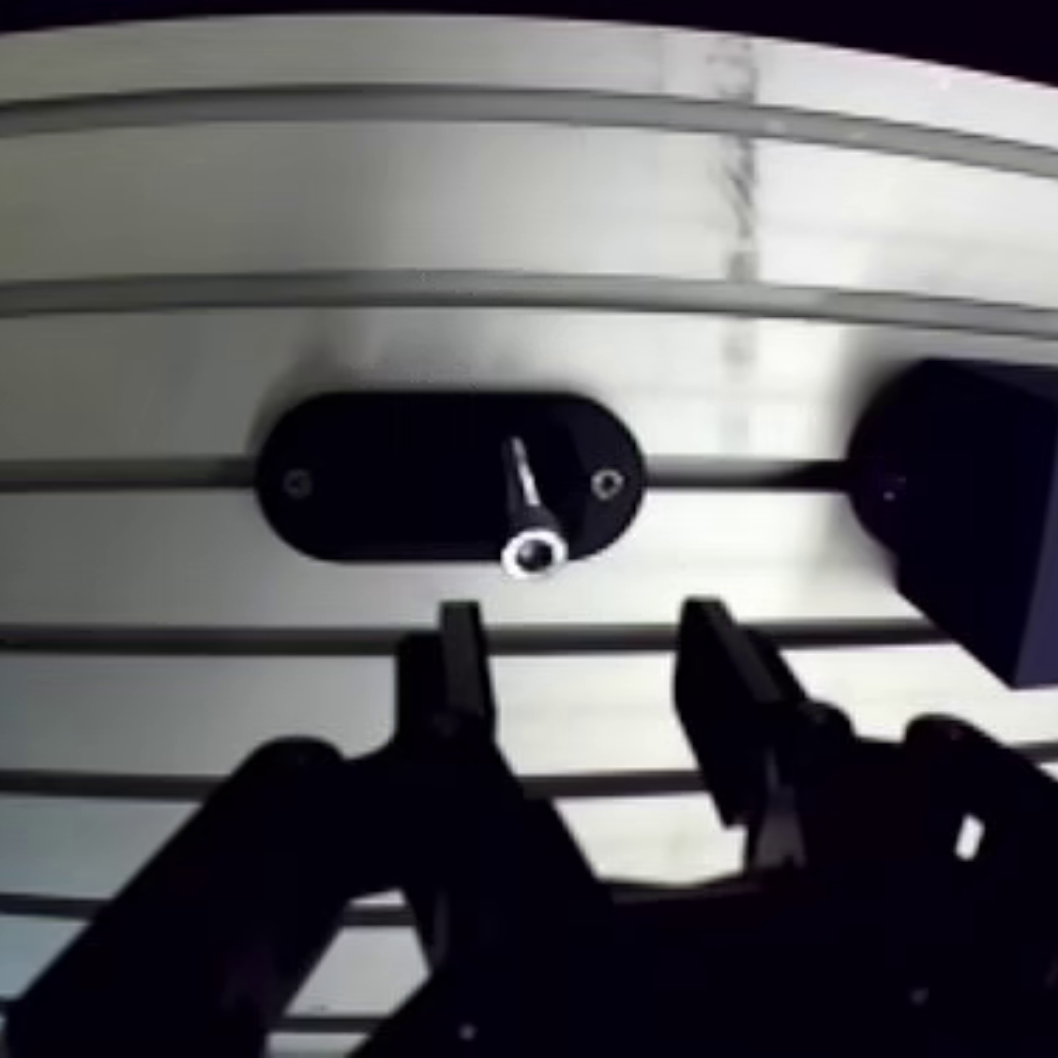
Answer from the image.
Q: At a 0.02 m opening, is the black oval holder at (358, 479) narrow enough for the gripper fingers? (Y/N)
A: N
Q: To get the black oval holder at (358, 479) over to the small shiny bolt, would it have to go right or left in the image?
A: right
